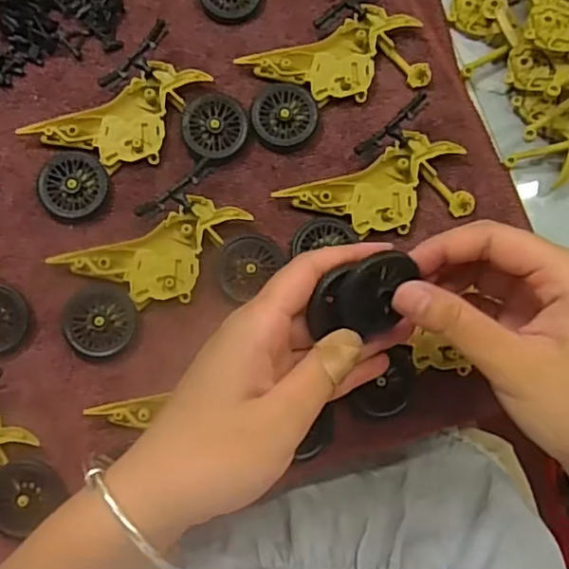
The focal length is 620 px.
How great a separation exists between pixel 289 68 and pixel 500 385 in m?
0.209

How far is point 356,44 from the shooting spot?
0.358 metres

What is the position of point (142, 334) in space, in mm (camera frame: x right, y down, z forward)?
(-75, 26, 324)

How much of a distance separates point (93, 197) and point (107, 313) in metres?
0.064

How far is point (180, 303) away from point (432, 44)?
8.37 inches

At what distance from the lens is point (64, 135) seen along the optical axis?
0.328 meters

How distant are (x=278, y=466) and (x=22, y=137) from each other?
22.7cm

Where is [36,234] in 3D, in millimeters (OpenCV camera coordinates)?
(-135, -27, 328)

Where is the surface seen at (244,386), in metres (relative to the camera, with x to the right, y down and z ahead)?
(-0.015, 0.037, 0.227)

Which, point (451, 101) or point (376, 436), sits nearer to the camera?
point (451, 101)

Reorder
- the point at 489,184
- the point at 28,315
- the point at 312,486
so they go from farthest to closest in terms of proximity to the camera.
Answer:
the point at 312,486 → the point at 489,184 → the point at 28,315

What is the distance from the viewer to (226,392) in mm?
223

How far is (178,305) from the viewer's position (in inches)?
12.88

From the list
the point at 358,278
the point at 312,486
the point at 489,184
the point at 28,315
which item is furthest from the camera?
the point at 312,486

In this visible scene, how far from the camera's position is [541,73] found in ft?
1.174

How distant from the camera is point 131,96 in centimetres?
33.6

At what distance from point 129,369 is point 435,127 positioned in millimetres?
217

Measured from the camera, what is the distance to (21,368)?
31.3 cm

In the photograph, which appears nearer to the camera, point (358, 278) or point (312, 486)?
point (358, 278)

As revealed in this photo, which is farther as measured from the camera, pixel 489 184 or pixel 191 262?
pixel 489 184

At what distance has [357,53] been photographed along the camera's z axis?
0.355 metres

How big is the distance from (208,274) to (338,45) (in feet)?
0.502

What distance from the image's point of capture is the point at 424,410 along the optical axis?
51.0 centimetres
